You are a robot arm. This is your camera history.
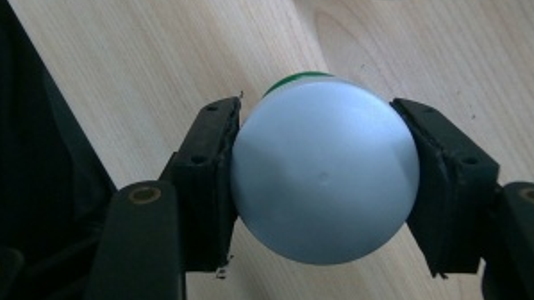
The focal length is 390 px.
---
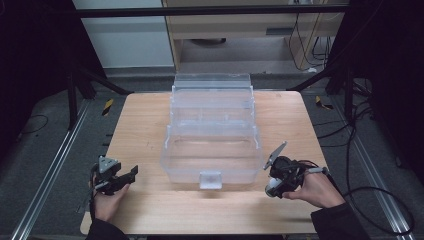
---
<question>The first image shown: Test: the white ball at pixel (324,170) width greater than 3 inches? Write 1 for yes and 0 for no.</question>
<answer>0</answer>
